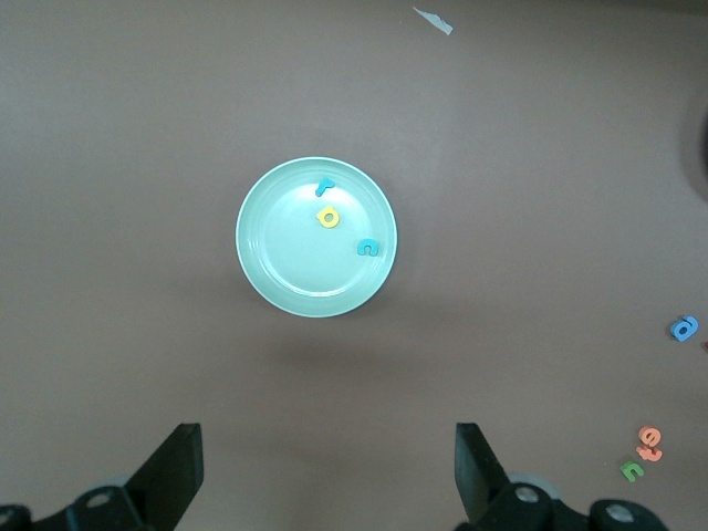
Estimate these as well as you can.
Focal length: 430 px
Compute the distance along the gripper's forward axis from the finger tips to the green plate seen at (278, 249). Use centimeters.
39.3 centimeters
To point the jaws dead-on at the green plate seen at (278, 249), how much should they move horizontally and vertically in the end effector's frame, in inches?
3.6 inches left / 2.2 inches up
